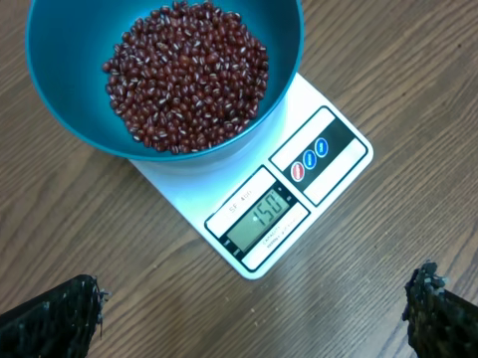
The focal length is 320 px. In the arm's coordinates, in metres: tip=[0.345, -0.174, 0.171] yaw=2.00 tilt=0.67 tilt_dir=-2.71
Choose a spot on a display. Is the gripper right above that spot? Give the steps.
Display: pixel (270, 208)
Going straight down, the gripper lands at: (255, 266)
Error right in the picture ≈ 0.011 m
Error up in the picture ≈ 0.046 m
Picture right, in the arm's axes = (cos(yaw), sin(yaw)) = (cos(2.00), sin(2.00)) = (-0.416, 0.909)
Picture up, in the arm's axes = (-sin(yaw), cos(yaw)) = (-0.909, -0.416)
Move = error right × picture right + error up × picture up = 0.011 × (-0.416, 0.909) + 0.046 × (-0.909, -0.416) = (-0.046, -0.009) m
Goal = tip + move = (0.345, -0.174) + (-0.046, -0.009) = (0.299, -0.183) m
Distance to move = √((-0.046)² + (-0.009)²) = 0.047 m
Lined up (within 0.02 m)? 0.047 ≥ 0.02, so no
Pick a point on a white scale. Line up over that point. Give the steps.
White scale: pixel (254, 190)
Going straight down, the gripper lands at: (255, 266)
Error right in the picture ≈ -0.002 m
Error up in the picture ≈ 0.059 m
Picture right, in the arm's axes = (cos(yaw), sin(yaw)) = (cos(2.00), sin(2.00)) = (-0.416, 0.909)
Picture up, in the arm's axes = (-sin(yaw), cos(yaw)) = (-0.909, -0.416)
Move = error right × picture right + error up × picture up = -0.002 × (-0.416, 0.909) + 0.059 × (-0.909, -0.416) = (-0.053, -0.026) m
Goal = tip + move = (0.345, -0.174) + (-0.053, -0.026) = (0.292, -0.200) m
Distance to move = √((-0.053)² + (-0.026)²) = 0.059 m
Lined up before the move (within 0.02 m)? 0.059 ≥ 0.02, so no
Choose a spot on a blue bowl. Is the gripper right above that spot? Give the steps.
Blue bowl: pixel (75, 28)
Going straight down, the gripper lands at: (255, 266)
Error right in the picture ≈ -0.129 m
Error up in the picture ≈ 0.163 m
Picture right, in the arm's axes = (cos(yaw), sin(yaw)) = (cos(2.00), sin(2.00)) = (-0.416, 0.909)
Picture up, in the arm's axes = (-sin(yaw), cos(yaw)) = (-0.909, -0.416)
Move = error right × picture right + error up × picture up = -0.129 × (-0.416, 0.909) + 0.163 × (-0.909, -0.416) = (-0.095, -0.185) m
Goal = tip + move = (0.345, -0.174) + (-0.095, -0.185) = (0.250, -0.359) m
Distance to move = √((-0.095)² + (-0.185)²) = 0.208 m
Lined up (within 0.02 m)? 0.208 ≥ 0.02, so no
